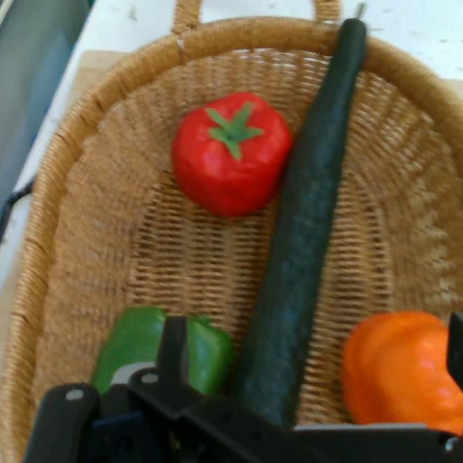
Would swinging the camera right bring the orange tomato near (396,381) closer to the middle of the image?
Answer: yes
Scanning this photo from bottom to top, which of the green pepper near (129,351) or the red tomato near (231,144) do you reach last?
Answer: the red tomato
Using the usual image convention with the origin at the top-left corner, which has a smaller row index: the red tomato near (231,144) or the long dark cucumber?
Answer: the red tomato
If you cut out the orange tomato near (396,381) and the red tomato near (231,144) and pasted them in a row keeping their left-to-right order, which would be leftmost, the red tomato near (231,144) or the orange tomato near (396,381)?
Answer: the red tomato
